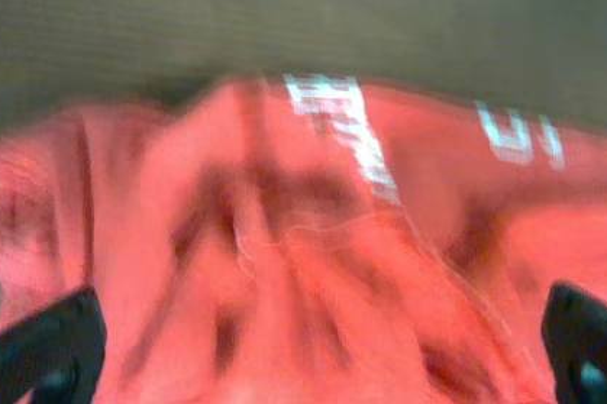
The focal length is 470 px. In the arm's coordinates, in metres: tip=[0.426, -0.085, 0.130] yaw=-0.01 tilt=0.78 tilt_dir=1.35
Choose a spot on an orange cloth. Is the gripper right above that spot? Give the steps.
Orange cloth: at (320, 230)
Spot straight below the gripper: (269, 299)
Gap right in the picture ≈ 0.023 m
Gap up in the picture ≈ 0.029 m
Picture right, in the arm's axes = (cos(yaw), sin(yaw)) = (cos(-0.01), sin(-0.01)) = (1.000, -0.010)
Picture up, in the arm's axes = (-sin(yaw), cos(yaw)) = (0.010, 1.000)
Move = gap right × picture right + gap up × picture up = 0.023 × (1.000, -0.010) + 0.029 × (0.010, 1.000) = (0.023, 0.029) m
New position = tip + move = (0.426, -0.085) + (0.023, 0.029) = (0.449, -0.056) m
Length of the move = √(0.023² + 0.029²) = 0.037 m
Lined up (within 0.02 m)? 0.037 ≥ 0.02, so no
